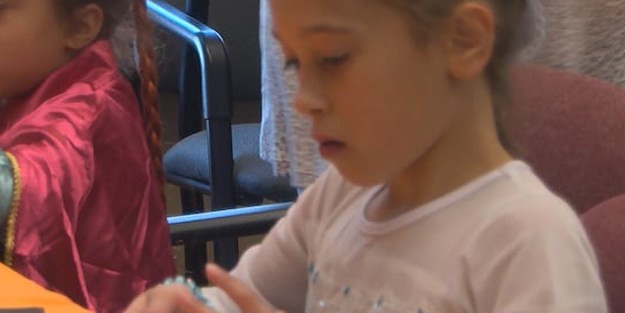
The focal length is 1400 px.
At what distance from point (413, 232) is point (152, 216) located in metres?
0.82

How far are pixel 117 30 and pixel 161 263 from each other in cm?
39

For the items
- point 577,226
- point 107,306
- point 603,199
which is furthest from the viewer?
point 107,306

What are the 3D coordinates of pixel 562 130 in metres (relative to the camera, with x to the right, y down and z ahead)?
(0.27, -0.03, 1.50)

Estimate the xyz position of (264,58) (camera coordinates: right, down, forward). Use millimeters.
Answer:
(-68, -138, 1978)

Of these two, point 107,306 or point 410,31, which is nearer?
point 410,31

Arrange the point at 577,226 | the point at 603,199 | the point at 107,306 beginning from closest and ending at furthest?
1. the point at 577,226
2. the point at 603,199
3. the point at 107,306

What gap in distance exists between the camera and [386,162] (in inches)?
45.9

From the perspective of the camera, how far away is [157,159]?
2096mm

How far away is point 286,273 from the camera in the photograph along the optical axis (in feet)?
4.58

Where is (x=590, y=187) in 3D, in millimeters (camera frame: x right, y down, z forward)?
(289, 33, 1480)

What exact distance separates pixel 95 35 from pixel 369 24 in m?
0.94

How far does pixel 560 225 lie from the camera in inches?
42.8

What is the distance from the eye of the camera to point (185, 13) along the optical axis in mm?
3523

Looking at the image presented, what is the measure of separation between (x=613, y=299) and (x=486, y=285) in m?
0.17

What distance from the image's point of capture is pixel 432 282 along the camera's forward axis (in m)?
1.15

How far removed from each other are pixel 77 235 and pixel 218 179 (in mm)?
1224

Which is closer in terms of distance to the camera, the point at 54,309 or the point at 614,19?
the point at 54,309

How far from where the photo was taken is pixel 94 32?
202cm

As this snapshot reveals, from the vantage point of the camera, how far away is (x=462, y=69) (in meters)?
1.18

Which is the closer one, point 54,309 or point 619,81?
point 54,309

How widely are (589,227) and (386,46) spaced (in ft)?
0.89

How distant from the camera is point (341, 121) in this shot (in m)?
1.16
